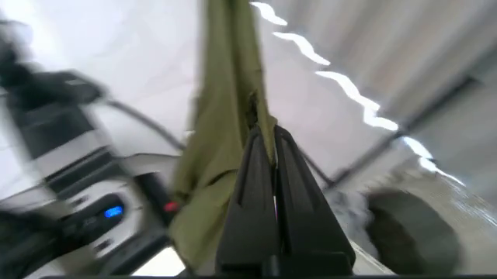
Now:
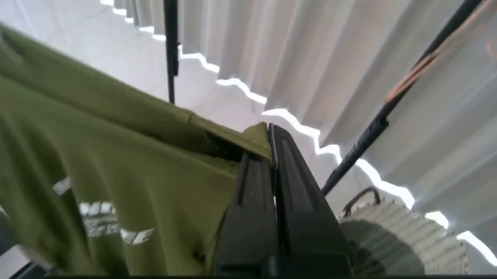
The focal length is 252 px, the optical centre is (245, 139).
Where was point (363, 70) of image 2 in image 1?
[448, 36]
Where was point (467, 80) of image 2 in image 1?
out of view
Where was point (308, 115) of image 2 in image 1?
[367, 82]
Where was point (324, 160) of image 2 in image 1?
[374, 131]
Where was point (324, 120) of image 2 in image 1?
[384, 92]
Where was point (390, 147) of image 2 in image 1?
[454, 130]
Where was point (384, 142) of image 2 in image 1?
[448, 124]
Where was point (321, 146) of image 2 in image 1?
[375, 116]
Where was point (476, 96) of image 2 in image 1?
out of view
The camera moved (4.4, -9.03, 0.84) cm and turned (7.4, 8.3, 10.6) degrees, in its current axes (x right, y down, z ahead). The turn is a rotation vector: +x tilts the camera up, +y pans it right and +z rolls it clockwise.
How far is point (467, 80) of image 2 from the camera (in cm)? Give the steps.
Match in image 1: out of view, so can't triangulate
Depth ≈ 91.5 cm
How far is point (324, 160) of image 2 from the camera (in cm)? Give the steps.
Match in image 1: (374, 131)
Lens distortion: small
Without the rotation = (374, 131) rotated by (-7.4, -8.3, -10.6) degrees = (330, 144)
Parallax in y = 144 - 160 = -16 px
Pixels from centre = 144 - 139 = 5 px
Depth = (focal length × move down - pixels from centre × move ahead) / parallax = (252 × (-9.03) - 5 × 0.84) / (-16) = (-2275.56 - 4.2) / (-16) = -2279.76 / (-16) = 142.5 cm
